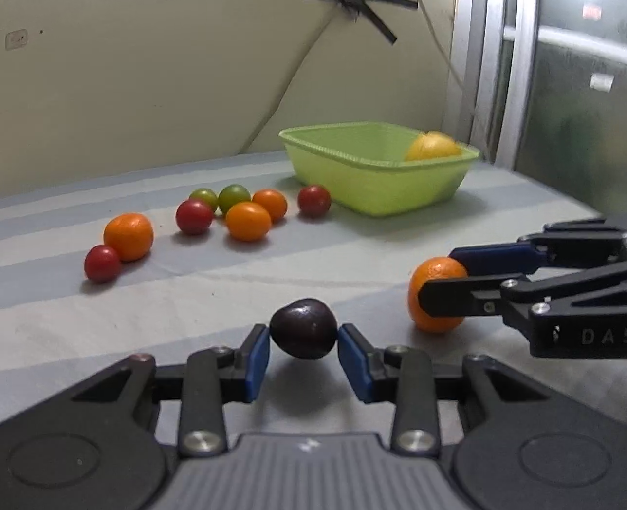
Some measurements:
**Quick one: depth of point (293, 401), in centimetres?**
15.9 centimeters

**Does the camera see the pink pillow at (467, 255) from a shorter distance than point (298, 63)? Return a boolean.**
pink pillow not found

**Give a pixel on the dark plum, and its distance along the optical axis in centimetres.**
(303, 328), 14.6 centimeters

**Does the striped cloth at (32, 332) appear closer to the camera than point (53, 60) in this picture? Return a boolean.**
true

